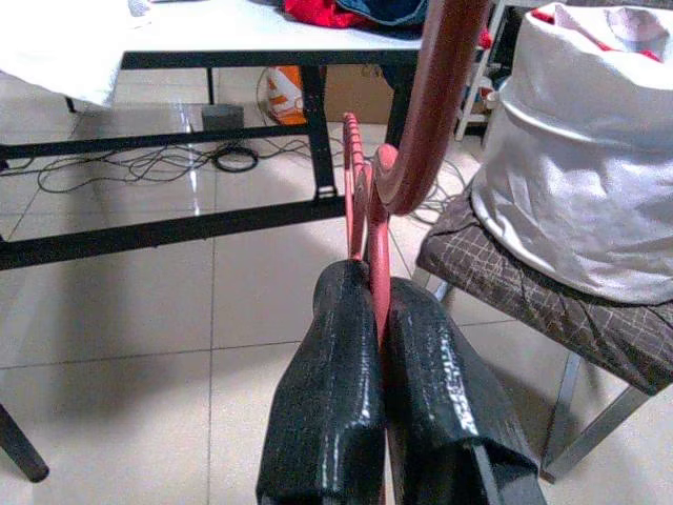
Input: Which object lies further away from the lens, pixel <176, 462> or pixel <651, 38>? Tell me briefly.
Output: Pixel <176, 462> is further away.
